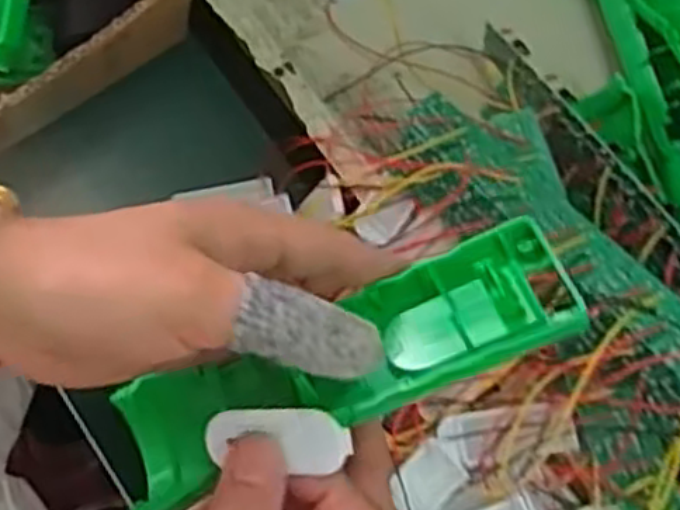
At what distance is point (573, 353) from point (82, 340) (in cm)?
22.5

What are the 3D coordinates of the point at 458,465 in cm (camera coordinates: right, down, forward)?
(4.4, 8.2, 40.5)

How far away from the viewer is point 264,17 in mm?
482

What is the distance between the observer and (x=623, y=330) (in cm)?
40.3

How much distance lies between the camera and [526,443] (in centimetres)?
41.4

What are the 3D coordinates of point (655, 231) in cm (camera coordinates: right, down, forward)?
(12.7, -1.2, 42.1)

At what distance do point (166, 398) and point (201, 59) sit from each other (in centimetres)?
21.3

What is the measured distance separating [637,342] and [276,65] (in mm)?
197

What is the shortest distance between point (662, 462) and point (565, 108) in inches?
5.88

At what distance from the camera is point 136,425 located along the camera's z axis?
0.35 metres

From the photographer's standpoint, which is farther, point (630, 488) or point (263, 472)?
point (630, 488)

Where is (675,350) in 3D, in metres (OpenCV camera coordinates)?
(0.124, 0.034, 0.396)

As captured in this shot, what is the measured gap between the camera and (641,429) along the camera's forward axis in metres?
0.41

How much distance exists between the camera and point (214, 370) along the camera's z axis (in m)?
0.34

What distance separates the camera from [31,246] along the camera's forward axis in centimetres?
26.5

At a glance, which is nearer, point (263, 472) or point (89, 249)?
point (89, 249)

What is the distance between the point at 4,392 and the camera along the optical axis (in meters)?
0.50

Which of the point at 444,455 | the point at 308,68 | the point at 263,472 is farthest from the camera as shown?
the point at 308,68

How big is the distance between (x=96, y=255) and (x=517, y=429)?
21.5 centimetres

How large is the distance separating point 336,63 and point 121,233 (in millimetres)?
230

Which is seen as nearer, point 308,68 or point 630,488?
point 630,488

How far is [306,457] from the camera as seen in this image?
0.30m

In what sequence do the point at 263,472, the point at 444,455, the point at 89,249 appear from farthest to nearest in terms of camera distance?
1. the point at 444,455
2. the point at 263,472
3. the point at 89,249
